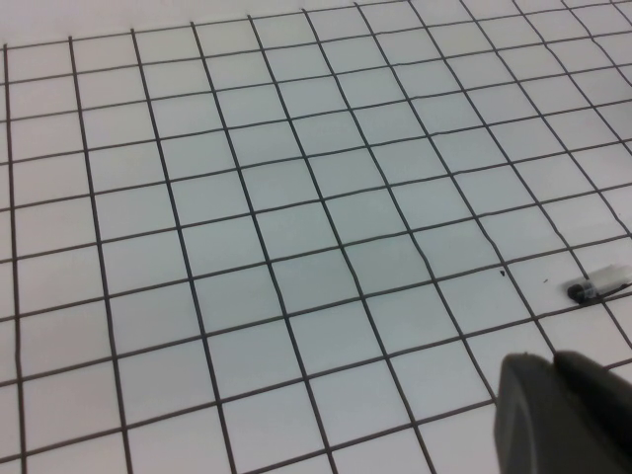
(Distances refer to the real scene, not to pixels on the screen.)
Calculate the distance from pixel [212, 100] to pixel [123, 103]. Answer: 82 mm.
So which is further, pixel [240, 424] or pixel [518, 105]? Answer: Pixel [518, 105].
How far off is pixel [123, 103] from whoever took this picture? Answer: 561 mm.
How far apart are pixel [518, 105] and pixel [240, 424] in real space, point to point? Answer: 433 mm.
